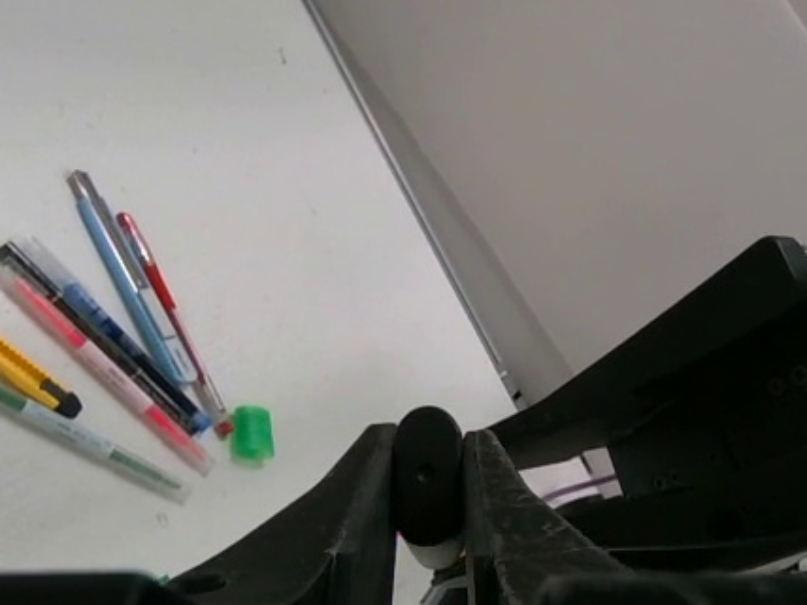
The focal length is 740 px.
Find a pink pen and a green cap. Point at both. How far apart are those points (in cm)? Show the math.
Pink pen: at (25, 294), depth ~ 37.5 cm
Green cap: at (251, 421), depth ~ 46.5 cm
Offset across the image ~ 11.6 cm
Depth offset = 46.5 - 37.5 = 9.0 cm
Straight-line distance = sqrt(offset across the image**2 + depth offset**2) = sqrt(11.6**2 + 9.0**2) = 14.7 cm
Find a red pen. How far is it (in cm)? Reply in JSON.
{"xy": [204, 387], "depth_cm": 45.1}
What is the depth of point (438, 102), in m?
0.854
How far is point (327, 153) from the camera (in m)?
0.700
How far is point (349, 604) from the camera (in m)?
0.079
